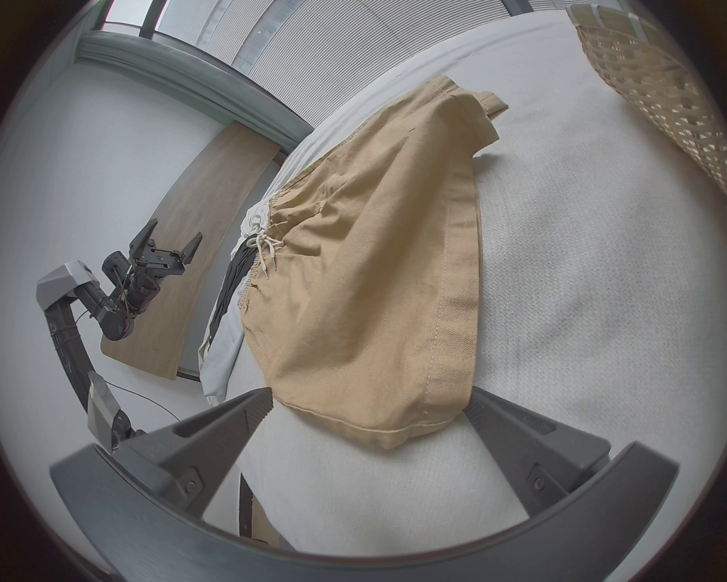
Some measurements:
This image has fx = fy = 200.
Q1. does the camera sit more than 3 inches from the point at column 416, row 314
True or false?
A1. True.

Q2. From this vantage point, how far off is the point at column 426, row 262, in inches? No need to be exact. Reply in plain English.
A2. 5 inches from the camera.

Q3. How much distance separates the camera from the point at column 322, row 129, in inches? No need to be exact. Reply in plain English.
A3. That's 30 inches.

Q4. Can you see whether the point at column 373, row 308 or the point at column 404, row 354 is farther from the camera? Reply in plain English.
A4. The point at column 373, row 308, it's more distant.

Q5. what is distance of the point at column 477, row 273 to the camera
(Unit: inches) No need to be exact. Reply in plain English.
A5. Looks like 4 inches.

Q6. Could you work out the distance between the point at column 360, row 331 and the point at column 426, row 262, in inches? No need to be exact. Reply in plain English.
A6. ~2 inches

Q7. Range to the point at column 360, row 331, in inches? No need to be exact. Reply in plain English.
A7. 5 inches.

